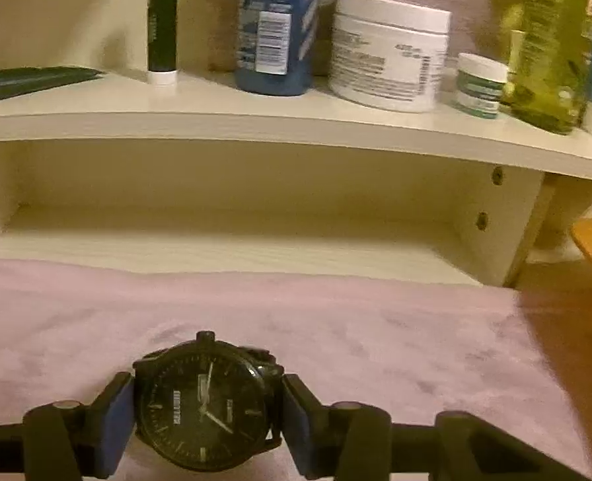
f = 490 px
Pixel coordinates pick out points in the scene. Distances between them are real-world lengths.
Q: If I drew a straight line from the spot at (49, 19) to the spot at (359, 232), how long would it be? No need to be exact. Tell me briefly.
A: Looks like 0.24 meters.
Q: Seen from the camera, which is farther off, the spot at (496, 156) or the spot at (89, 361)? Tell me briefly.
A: That's the spot at (496, 156).
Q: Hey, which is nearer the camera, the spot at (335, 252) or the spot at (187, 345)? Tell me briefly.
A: Closer: the spot at (187, 345)
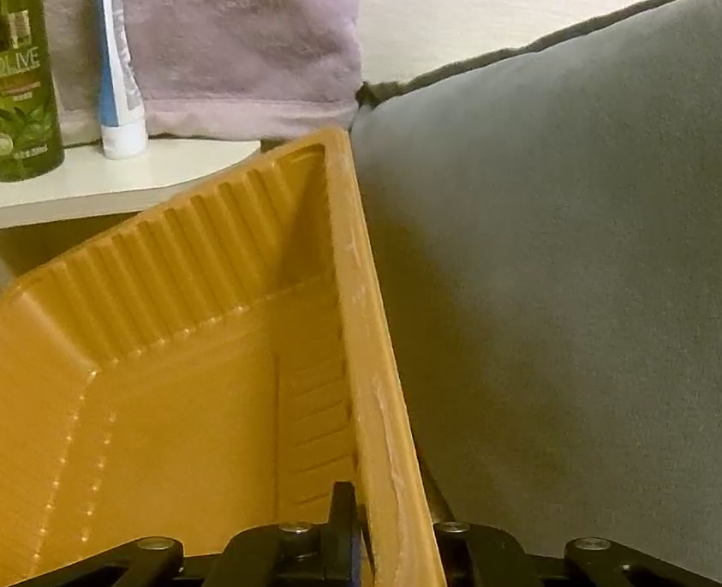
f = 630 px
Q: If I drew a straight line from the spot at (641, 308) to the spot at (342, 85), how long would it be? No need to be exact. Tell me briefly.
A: Looks like 0.27 meters.
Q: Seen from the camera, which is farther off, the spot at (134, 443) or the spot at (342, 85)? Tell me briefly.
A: That's the spot at (342, 85).
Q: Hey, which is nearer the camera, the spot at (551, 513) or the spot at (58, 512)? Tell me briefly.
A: Closer: the spot at (551, 513)
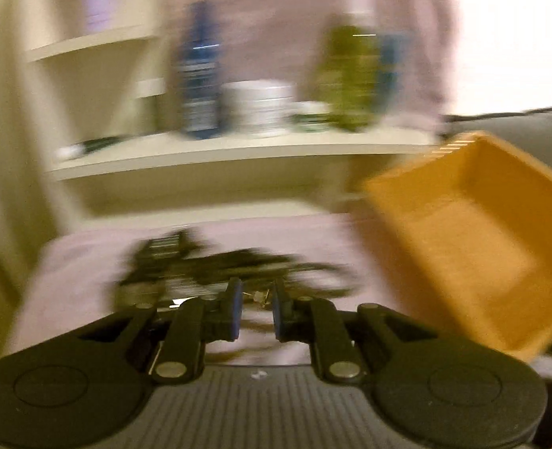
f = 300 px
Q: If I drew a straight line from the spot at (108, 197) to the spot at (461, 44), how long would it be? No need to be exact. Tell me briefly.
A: Looks like 0.66 meters.
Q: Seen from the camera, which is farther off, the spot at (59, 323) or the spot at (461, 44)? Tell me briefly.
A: That's the spot at (461, 44).
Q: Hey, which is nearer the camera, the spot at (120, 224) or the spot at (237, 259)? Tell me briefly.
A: Closer: the spot at (237, 259)
